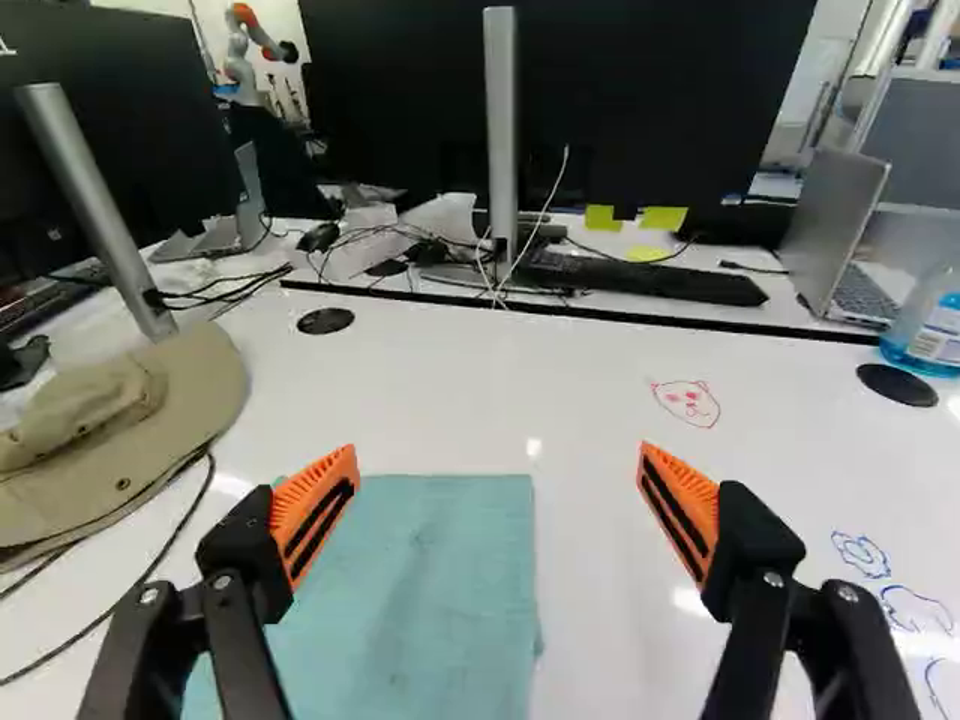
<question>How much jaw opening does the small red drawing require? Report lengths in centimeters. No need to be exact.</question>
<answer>7</answer>
